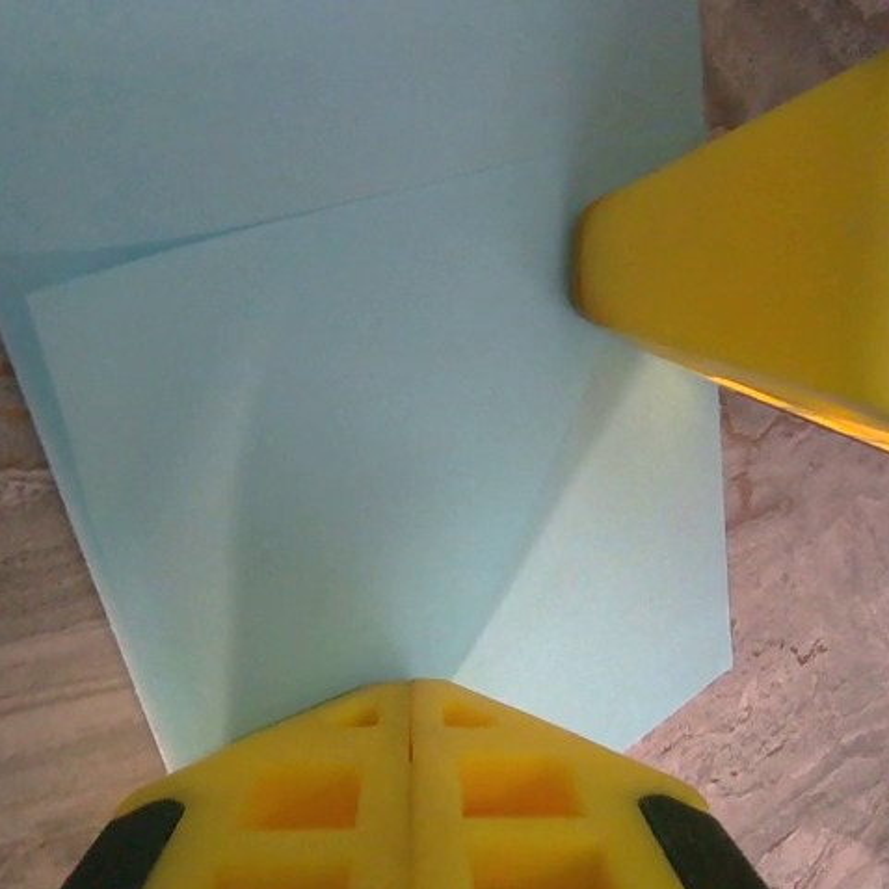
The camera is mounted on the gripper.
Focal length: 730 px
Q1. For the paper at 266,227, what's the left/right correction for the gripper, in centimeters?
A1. 1.4 cm left.

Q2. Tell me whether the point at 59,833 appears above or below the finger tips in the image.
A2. Below.

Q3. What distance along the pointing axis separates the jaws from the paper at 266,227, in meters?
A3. ~0.006 m.

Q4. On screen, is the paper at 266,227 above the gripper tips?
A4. Yes.

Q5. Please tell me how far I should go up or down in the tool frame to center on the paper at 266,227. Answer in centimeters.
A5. 6.0 cm up.

